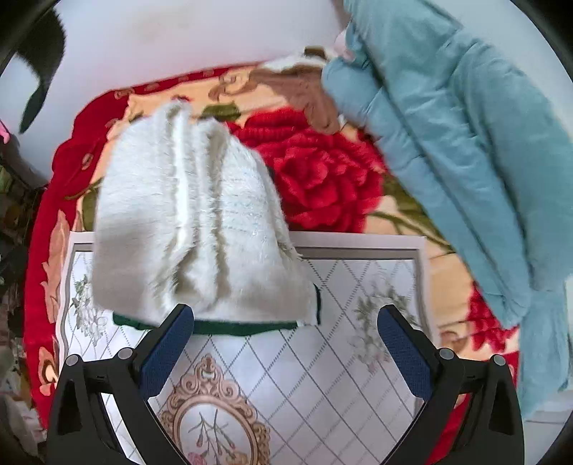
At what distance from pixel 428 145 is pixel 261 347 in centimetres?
47.2

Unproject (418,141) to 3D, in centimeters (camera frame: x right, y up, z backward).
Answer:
(27.7, 21.1, -36.7)

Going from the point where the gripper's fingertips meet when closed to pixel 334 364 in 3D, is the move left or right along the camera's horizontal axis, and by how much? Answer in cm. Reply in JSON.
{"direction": "right", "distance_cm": 5.6}

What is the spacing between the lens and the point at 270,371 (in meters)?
0.223

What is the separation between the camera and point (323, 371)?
0.743 ft

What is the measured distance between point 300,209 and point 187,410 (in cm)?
31.0

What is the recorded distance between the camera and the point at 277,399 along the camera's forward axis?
0.212 m

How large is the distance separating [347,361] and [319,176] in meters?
0.258

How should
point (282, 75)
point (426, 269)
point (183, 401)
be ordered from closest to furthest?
point (183, 401) < point (426, 269) < point (282, 75)

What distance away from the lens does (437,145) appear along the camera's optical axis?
0.341m

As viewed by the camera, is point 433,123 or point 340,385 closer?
point 340,385

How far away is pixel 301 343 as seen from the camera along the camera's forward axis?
23.6cm

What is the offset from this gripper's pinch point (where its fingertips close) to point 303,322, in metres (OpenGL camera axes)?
(0.019, -0.056, -0.113)

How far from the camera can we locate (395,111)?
1.228ft

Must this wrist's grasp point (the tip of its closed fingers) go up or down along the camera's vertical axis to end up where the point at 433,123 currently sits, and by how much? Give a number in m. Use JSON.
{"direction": "up", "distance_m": 0.278}

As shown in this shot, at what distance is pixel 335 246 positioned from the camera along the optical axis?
0.895 ft

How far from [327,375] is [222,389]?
12.6 centimetres

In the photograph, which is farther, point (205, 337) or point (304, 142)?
point (304, 142)

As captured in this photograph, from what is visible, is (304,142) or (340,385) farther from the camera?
(304,142)

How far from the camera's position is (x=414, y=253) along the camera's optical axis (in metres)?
0.284

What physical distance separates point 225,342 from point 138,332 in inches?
4.73

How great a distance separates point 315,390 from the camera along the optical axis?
0.218 meters

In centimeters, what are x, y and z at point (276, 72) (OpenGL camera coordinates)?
(-2.4, 42.8, -43.4)

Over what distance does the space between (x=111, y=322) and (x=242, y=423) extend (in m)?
0.217

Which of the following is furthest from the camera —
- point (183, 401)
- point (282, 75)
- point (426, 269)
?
point (282, 75)

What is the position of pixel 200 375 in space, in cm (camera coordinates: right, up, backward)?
(-10.2, -15.9, -21.4)

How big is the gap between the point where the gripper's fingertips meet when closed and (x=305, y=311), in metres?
0.124
